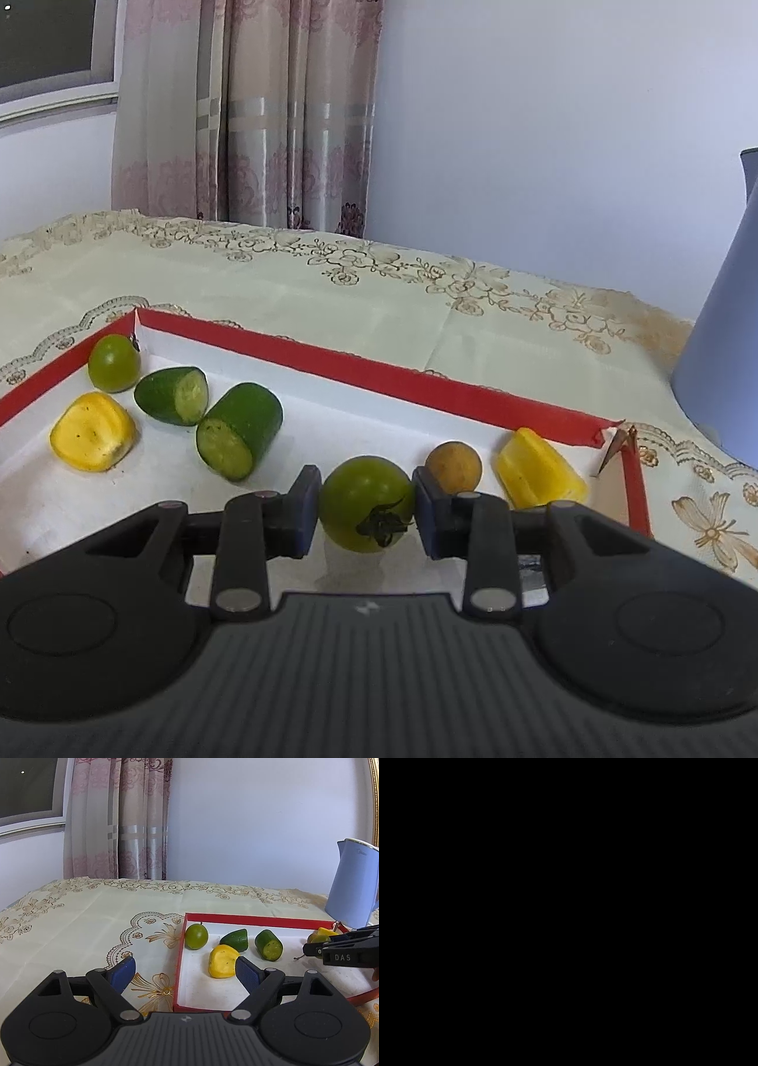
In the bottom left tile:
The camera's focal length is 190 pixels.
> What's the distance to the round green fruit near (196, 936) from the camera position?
approximately 259 mm
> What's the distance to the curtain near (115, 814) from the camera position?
approximately 718 mm
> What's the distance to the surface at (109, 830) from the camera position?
approximately 732 mm
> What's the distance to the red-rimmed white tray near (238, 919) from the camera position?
approximately 309 mm
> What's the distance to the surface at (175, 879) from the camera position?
approximately 1320 mm
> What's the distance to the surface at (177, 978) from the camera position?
approximately 175 mm
